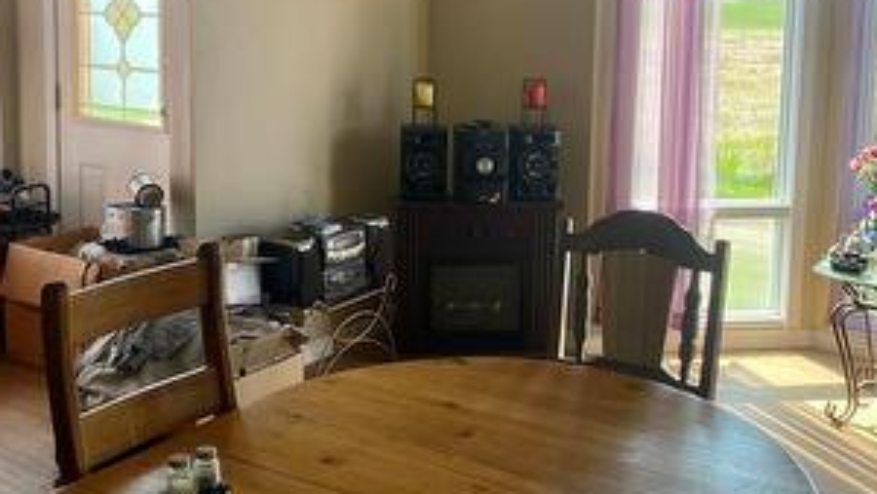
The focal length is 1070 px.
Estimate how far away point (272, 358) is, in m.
3.576
